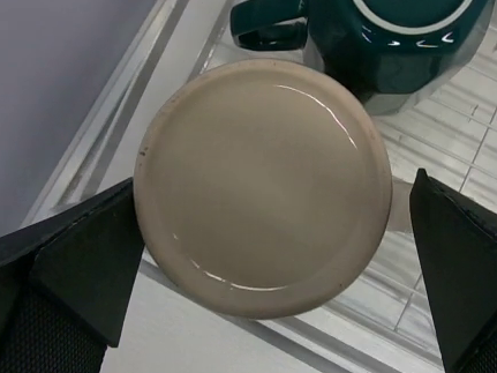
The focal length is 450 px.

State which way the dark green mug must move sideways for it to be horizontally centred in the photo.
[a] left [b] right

a

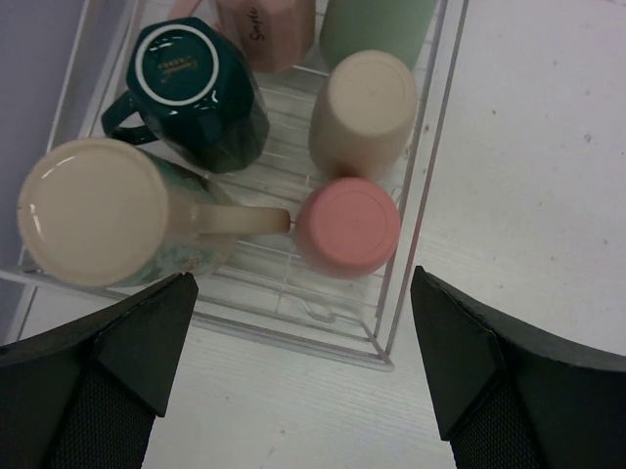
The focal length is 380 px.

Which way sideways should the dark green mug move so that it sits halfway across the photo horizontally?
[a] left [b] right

b

